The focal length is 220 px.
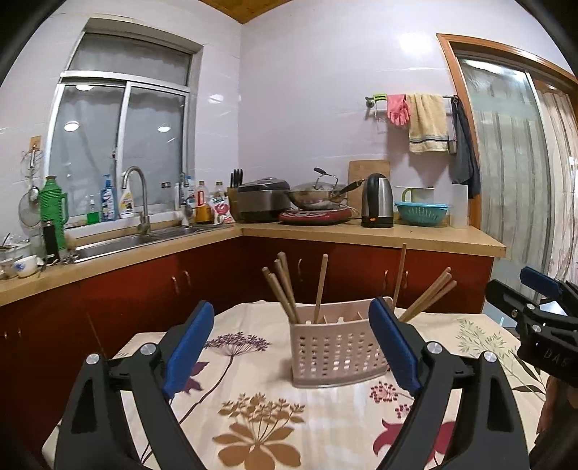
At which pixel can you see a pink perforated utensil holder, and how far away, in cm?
[338, 353], 32.2 cm

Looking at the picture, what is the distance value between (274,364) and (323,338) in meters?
0.166

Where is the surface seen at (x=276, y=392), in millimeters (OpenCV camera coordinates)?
(-25, 267, 330)

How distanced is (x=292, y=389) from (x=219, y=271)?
73.2cm

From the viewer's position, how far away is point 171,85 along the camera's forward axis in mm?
1182

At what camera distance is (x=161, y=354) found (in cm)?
7.2

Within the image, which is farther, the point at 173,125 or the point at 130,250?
the point at 173,125

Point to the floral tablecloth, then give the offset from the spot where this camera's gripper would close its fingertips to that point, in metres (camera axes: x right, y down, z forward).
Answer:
(259, 415), offset (-0.049, 0.245, 0.146)

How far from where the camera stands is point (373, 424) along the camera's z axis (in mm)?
238

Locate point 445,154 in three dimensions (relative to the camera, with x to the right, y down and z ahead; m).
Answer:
(0.886, -0.507, 0.956)

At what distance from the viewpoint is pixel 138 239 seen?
33.55 inches

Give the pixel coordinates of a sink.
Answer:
(144,238)

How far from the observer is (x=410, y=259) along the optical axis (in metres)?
0.691

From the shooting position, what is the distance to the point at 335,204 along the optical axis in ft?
3.580

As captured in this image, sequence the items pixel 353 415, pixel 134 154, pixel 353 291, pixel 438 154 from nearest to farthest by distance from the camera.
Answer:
pixel 353 415 → pixel 353 291 → pixel 438 154 → pixel 134 154

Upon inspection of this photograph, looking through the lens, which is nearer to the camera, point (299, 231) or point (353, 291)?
point (353, 291)

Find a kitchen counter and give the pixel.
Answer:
[361,233]

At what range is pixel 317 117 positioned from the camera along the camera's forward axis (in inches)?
52.37

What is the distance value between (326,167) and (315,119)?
364 millimetres

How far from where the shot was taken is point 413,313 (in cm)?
30.5

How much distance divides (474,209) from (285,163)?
1.292 m
